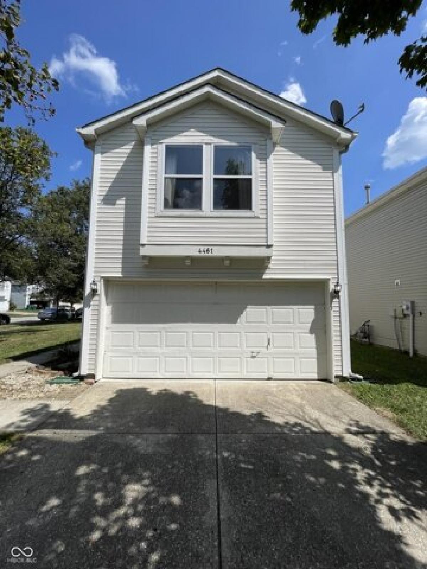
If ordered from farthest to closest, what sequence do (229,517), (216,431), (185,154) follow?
1. (185,154)
2. (216,431)
3. (229,517)

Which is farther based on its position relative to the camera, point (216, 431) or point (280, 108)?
point (280, 108)

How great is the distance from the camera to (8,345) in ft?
41.1

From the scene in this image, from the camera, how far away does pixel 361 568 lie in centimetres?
219

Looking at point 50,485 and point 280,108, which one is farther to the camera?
point 280,108

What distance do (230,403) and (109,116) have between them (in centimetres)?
703

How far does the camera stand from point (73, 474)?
327 cm

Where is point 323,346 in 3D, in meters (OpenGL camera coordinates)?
(2.60, -1.47, -7.02)

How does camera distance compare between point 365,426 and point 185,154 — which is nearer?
point 365,426

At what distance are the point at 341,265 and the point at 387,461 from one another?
14.6ft

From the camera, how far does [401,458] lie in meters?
3.69

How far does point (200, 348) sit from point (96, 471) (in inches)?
152

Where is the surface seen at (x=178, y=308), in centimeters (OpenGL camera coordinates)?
(-83, -57, -711)

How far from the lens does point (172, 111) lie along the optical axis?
7008 millimetres

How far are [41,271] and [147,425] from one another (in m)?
18.2

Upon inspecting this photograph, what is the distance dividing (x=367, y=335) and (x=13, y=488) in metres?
13.3

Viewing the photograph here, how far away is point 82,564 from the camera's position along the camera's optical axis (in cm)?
218

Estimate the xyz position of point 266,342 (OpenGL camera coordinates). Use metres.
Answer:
(1.25, -1.37, -7.01)

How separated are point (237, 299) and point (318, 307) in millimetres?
1951

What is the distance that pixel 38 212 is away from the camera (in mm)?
16953

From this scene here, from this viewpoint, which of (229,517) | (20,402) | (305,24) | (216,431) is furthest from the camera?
(20,402)

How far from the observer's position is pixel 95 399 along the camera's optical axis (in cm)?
559

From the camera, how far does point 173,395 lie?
19.4ft
